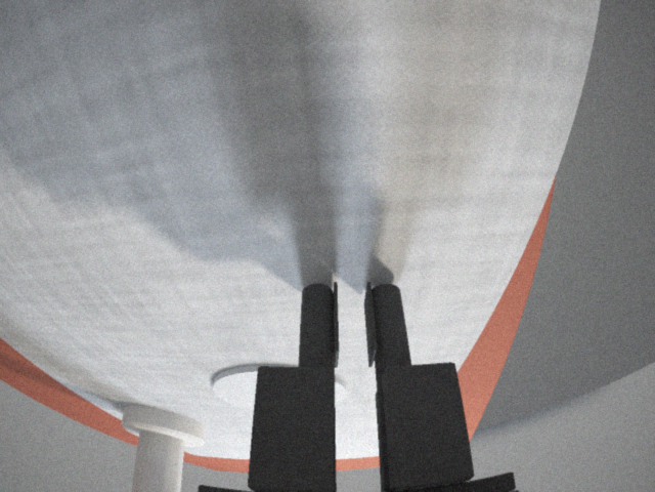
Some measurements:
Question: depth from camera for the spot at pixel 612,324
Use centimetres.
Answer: 178.1 cm

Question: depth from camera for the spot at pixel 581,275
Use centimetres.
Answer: 129.8 cm

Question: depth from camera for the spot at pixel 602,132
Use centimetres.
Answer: 76.8 cm

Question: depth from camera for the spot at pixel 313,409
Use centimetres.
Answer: 8.6 cm

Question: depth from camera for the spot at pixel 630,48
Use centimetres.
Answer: 55.9 cm

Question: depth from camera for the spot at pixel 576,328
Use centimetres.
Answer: 172.6 cm

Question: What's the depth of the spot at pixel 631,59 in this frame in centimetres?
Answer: 58.2 cm

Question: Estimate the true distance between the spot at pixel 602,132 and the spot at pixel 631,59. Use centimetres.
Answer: 25.8 cm

